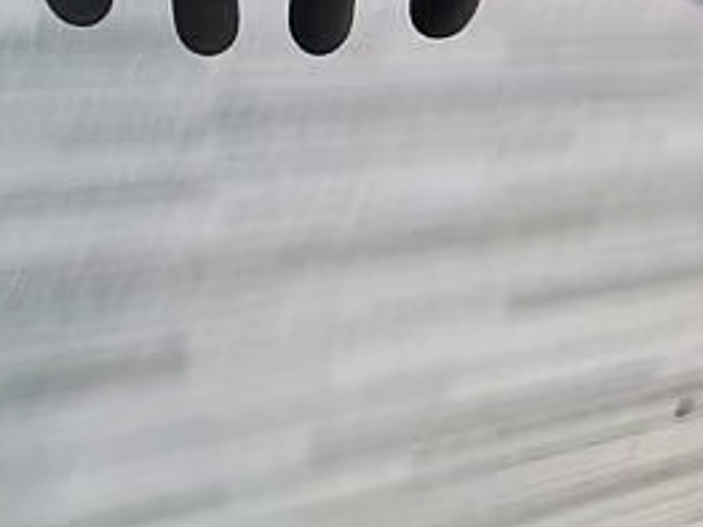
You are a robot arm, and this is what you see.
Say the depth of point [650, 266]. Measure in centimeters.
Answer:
76.0 centimeters
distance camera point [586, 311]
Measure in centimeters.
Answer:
73.6 centimeters
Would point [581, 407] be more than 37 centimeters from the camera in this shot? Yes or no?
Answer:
yes
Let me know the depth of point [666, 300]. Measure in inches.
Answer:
30.4 inches
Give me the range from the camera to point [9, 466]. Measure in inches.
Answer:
21.2 inches
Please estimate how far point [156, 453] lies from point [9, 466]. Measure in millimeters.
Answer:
97 millimeters
